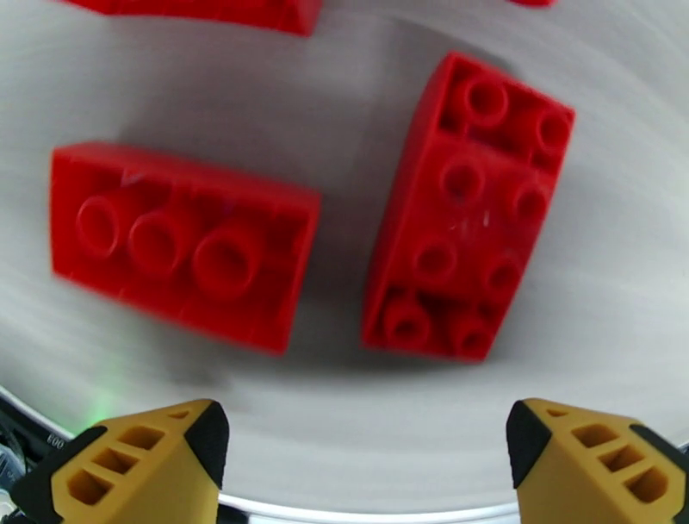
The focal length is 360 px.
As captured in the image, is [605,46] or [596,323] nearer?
[605,46]

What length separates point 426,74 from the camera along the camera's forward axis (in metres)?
0.077

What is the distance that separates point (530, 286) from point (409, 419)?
0.191ft

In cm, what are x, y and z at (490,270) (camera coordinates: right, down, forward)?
(2.7, 0.3, 7.0)

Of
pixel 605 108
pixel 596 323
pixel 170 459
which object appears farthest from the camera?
pixel 596 323

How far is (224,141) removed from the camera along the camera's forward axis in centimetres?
7.9

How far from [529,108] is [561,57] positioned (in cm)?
3.3

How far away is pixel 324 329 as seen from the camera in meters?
0.097

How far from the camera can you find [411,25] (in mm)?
72

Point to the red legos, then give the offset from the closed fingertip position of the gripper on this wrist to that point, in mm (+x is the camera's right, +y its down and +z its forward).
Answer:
(466, 206), offset (19, -57, -23)

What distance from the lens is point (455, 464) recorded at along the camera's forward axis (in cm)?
12.3

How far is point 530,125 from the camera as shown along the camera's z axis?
0.064 meters

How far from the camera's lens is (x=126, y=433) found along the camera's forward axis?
64 millimetres

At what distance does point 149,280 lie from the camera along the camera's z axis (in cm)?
6.7

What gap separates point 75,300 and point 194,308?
6.2 cm

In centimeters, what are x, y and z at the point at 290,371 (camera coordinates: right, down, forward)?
(-1.9, 3.4, 10.1)

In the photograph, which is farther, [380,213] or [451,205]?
[380,213]
